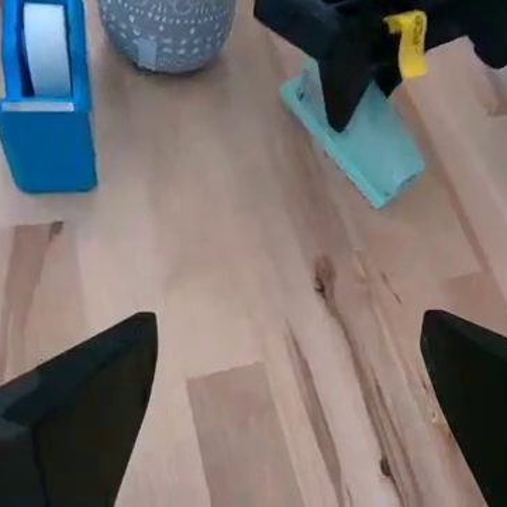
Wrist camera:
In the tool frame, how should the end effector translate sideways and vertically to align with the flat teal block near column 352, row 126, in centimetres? right 5.7; up 2.8
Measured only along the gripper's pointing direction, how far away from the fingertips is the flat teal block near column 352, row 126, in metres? 0.240
